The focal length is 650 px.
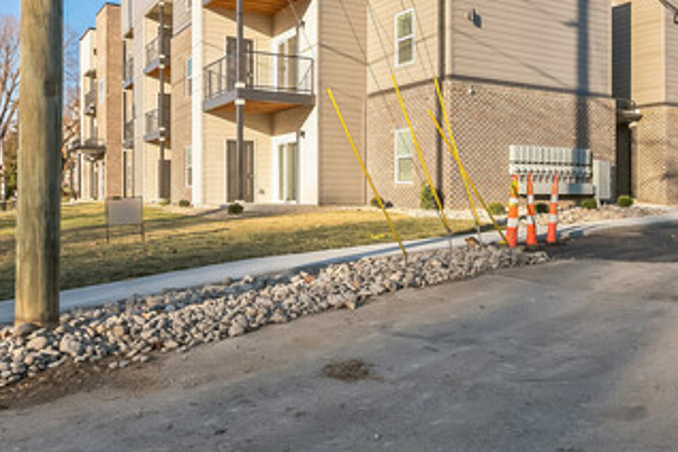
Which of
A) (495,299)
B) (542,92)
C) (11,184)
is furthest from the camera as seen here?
(11,184)

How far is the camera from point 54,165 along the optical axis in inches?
224

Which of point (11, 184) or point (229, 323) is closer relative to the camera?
point (229, 323)

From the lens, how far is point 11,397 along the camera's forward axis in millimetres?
4763

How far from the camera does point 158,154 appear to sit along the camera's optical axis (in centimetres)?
3246

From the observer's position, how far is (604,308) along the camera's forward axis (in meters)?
6.49

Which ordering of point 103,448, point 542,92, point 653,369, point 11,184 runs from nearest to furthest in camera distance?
point 103,448 < point 653,369 < point 542,92 < point 11,184

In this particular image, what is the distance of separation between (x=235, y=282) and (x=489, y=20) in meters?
13.1

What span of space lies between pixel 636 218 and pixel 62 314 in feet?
45.3

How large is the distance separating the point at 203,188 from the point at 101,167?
2314 centimetres

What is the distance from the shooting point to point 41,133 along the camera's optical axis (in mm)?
5515

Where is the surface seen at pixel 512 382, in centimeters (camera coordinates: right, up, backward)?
(121, -107, -448)

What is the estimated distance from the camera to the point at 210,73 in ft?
75.2

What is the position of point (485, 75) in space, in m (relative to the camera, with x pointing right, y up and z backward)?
(4.19, 4.31, -18.00)

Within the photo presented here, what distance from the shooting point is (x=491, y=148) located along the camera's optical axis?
1811cm

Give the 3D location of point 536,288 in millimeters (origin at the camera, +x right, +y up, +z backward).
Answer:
(2335, -728, -7561)

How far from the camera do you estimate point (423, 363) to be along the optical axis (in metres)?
5.04

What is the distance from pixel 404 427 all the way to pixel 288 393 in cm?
101

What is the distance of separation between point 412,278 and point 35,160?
438cm

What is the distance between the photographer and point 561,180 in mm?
19502

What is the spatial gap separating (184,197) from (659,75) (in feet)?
62.0

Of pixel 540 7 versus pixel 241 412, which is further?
pixel 540 7
